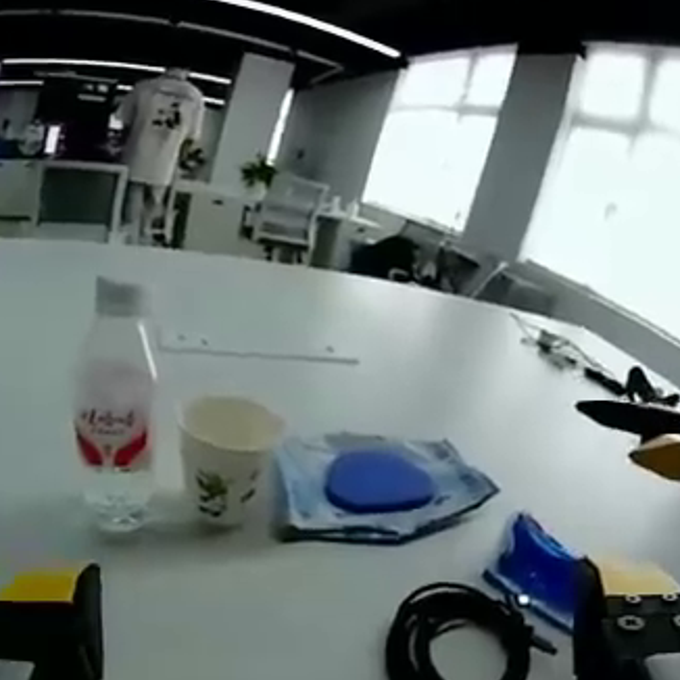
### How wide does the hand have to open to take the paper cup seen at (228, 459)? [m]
0.060

